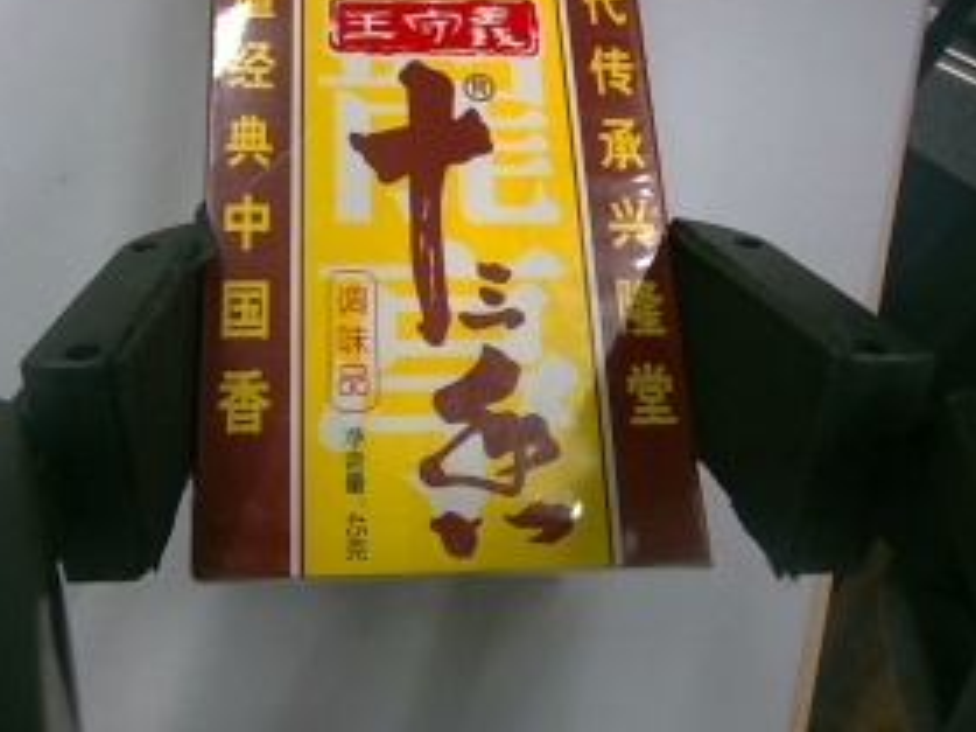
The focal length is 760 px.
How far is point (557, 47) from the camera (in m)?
0.093
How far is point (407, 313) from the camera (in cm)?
8.3
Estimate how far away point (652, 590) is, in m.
0.118
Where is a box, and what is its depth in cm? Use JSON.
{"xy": [446, 432], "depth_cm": 8.0}
